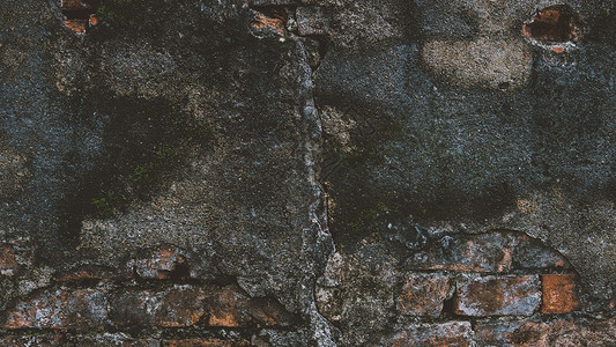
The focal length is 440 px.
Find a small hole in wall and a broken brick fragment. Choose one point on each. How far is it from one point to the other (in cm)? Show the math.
Small hole in wall: pixel (554, 24), depth ≈ 109.2 cm
Broken brick fragment: pixel (497, 295), depth ≈ 108.8 cm
Gap in the image plane ≈ 69.0 cm
Depth gap = 109.2 − 108.8 = 0.4 cm
Distance = √(gap in the image plane² + depth gap²) = √(69.0² + 0.4²) = 69.0 cm
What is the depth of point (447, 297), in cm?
108.1
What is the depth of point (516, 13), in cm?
106.5
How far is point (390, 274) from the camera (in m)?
1.064
